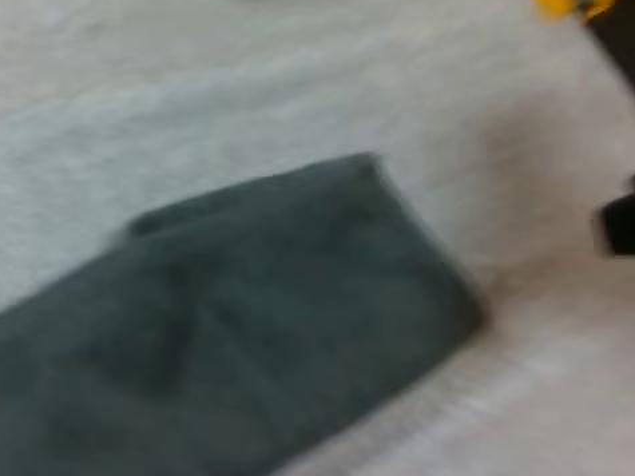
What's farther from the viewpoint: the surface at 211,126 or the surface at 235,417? The surface at 211,126.
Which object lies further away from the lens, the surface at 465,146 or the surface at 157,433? The surface at 465,146.
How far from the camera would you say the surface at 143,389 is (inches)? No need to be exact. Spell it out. Fourteen inches.
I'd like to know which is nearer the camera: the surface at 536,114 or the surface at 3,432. The surface at 3,432.
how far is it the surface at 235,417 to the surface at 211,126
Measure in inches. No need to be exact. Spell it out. Six inches.
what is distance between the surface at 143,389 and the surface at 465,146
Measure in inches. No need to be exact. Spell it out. Ten inches.
